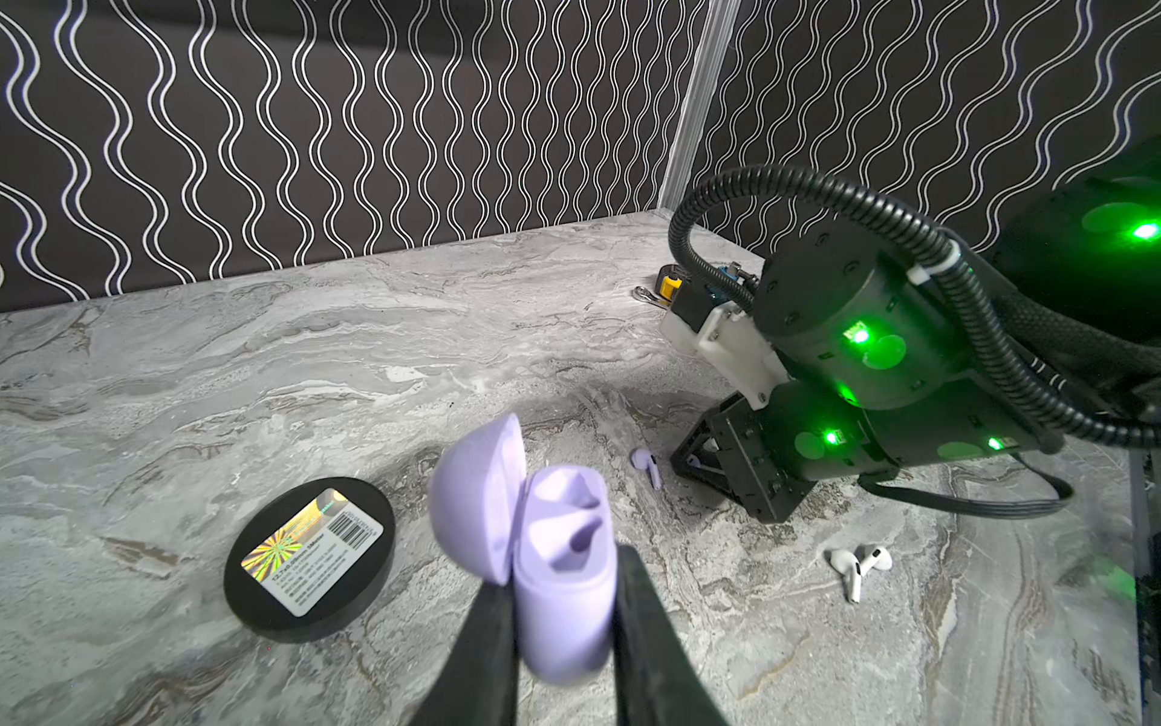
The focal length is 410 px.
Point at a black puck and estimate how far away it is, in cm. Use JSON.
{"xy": [308, 565], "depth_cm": 22.0}
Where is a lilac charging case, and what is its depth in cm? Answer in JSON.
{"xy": [530, 527], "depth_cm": 7.9}
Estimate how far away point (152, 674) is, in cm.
19.3
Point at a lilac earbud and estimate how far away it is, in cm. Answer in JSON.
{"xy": [643, 460], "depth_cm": 33.3}
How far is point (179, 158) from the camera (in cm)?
40.2
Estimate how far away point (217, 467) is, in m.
0.28
